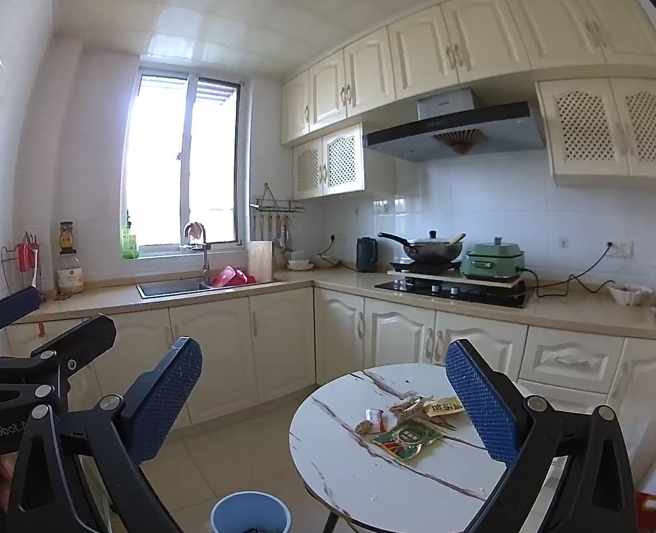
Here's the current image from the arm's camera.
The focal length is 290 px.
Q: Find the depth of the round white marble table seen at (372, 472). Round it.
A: Depth: 38 centimetres.
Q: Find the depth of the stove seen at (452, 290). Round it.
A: Depth: 119 centimetres.
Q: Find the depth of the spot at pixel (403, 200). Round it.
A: Depth: 188 centimetres.
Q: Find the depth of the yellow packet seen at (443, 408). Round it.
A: Depth: 51 centimetres.
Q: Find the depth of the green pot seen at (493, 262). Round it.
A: Depth: 103 centimetres.
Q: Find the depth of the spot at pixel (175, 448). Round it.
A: Depth: 112 centimetres.
